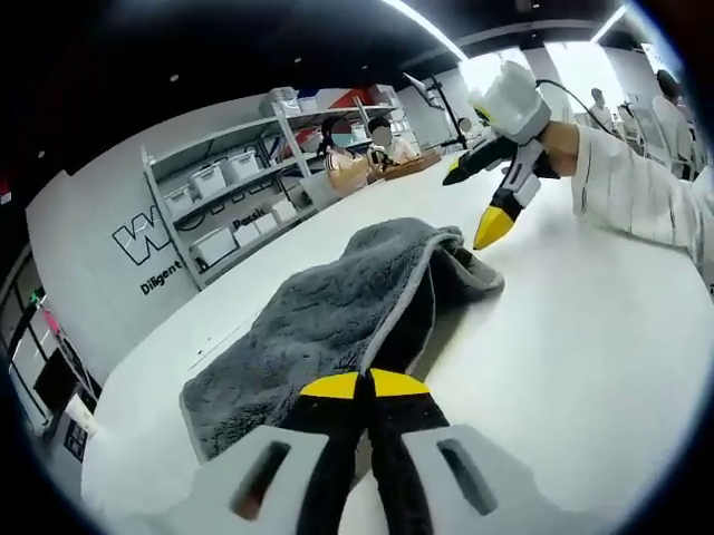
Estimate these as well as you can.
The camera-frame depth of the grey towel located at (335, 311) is 19.2cm.
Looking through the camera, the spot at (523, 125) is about 15.8cm away.
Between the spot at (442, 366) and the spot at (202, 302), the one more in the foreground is the spot at (442, 366).
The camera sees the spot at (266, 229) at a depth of 233.2cm.
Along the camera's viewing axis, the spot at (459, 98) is 427.8cm out.
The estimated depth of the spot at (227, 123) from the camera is 224.2cm.
